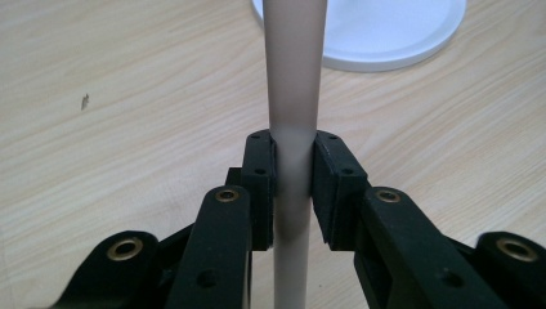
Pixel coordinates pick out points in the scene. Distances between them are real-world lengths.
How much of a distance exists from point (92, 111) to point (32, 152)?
52 millimetres

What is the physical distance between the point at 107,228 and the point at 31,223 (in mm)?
54

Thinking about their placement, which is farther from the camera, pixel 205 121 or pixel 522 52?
pixel 522 52

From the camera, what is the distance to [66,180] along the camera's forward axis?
8.05 inches

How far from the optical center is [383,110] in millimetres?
226

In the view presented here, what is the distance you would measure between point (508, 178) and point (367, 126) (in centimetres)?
10.4

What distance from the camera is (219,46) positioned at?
25.9 cm

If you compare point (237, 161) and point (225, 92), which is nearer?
point (237, 161)

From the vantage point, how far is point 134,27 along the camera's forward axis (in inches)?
10.71

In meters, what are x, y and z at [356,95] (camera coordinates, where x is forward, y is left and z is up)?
(0.233, -0.069, 0.049)

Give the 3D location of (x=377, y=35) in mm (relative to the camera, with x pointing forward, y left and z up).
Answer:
(248, -94, 107)

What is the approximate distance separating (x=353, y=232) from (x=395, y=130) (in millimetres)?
157

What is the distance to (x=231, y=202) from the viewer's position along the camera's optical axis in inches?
2.82

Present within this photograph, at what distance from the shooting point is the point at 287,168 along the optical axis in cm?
10.0

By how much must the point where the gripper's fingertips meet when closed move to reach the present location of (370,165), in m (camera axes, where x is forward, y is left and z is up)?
(0.094, -0.062, -0.006)

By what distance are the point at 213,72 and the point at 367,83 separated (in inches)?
5.28

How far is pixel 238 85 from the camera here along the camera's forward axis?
0.239m

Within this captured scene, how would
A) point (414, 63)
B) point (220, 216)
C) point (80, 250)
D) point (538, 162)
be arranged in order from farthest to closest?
point (414, 63) → point (538, 162) → point (80, 250) → point (220, 216)

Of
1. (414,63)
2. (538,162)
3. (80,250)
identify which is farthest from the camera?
(414,63)

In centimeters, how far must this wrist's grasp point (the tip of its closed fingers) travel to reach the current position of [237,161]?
10.4

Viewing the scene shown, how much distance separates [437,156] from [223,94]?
0.573 feet

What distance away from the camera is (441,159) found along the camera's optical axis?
0.207 metres

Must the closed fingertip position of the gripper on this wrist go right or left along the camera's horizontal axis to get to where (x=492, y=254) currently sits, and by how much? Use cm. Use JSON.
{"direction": "right", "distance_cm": 3.7}

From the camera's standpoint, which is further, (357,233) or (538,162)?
(538,162)

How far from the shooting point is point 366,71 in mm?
241

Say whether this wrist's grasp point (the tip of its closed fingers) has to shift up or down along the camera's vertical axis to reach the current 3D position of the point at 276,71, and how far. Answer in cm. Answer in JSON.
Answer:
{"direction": "up", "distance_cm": 2.7}

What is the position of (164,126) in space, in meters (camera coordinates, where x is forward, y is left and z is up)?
(0.223, 0.087, 0.022)
